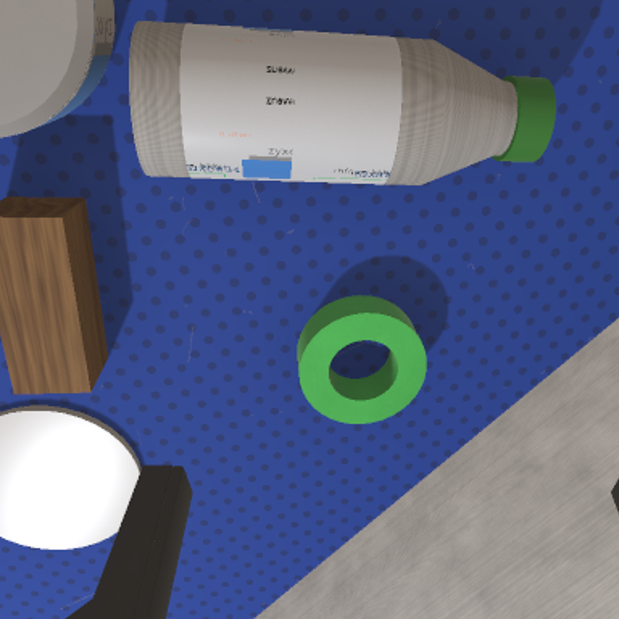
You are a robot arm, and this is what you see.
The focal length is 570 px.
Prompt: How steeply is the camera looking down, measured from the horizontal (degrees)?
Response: 65°

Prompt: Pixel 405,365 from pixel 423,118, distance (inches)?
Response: 4.5 inches

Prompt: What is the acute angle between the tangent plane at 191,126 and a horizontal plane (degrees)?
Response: 10°

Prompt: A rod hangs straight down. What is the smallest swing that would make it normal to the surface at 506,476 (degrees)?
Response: 90°

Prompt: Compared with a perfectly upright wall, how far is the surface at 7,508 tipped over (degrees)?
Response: 90°

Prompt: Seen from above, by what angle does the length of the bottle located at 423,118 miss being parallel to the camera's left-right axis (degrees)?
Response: 2°

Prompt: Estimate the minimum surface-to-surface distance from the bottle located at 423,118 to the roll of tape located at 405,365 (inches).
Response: 2.3 inches

